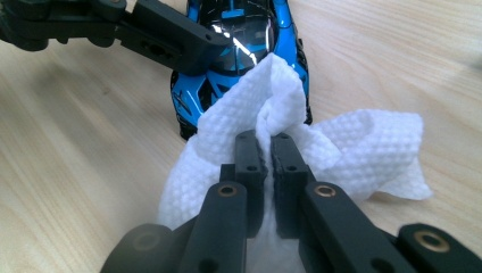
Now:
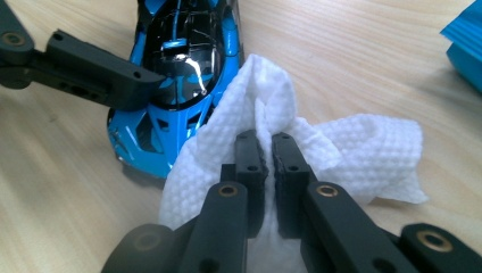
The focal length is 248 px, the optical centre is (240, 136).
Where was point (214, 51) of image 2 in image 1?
[268, 22]
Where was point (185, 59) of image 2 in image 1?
[242, 29]
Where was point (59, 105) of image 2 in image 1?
[110, 79]
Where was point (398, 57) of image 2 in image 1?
[448, 36]
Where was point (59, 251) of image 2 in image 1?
[126, 210]
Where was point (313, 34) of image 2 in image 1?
[358, 14]
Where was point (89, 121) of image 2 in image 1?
[141, 93]
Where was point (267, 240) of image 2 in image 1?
moved
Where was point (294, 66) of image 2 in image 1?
[341, 45]
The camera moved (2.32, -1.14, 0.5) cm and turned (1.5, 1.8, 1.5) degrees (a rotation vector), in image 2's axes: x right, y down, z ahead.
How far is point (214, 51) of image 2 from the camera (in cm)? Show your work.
Match in image 1: (268, 22)
Lens distortion: small
Without the rotation = (268, 22) rotated by (-1.5, -1.8, -1.5) degrees = (257, 30)
Shift in x = 257 - 214 = 43 px
Pixels from centre = 257 - 240 = 17 px
Depth = (focal length * move right - pixels from centre * move ahead) / shift = (248 * 2.32 - 17 * 0.5) / 43 = (575.36 - 8.5) / 43 = 566.86 / 43 = 13.2 cm
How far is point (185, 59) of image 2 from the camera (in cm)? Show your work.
Match in image 1: (242, 29)
Lens distortion: small
Without the rotation = (242, 29) rotated by (-1.5, -1.8, -1.5) degrees = (232, 37)
Shift in x = 232 - 185 = 47 px
Pixels from centre = 232 - 240 = -8 px
Depth = (focal length * move right - pixels from centre * move ahead) / shift = (248 * 2.32 - (-8) * 0.5) / 47 = (575.36 - (-4)) / 47 = 579.36 / 47 = 12.3 cm
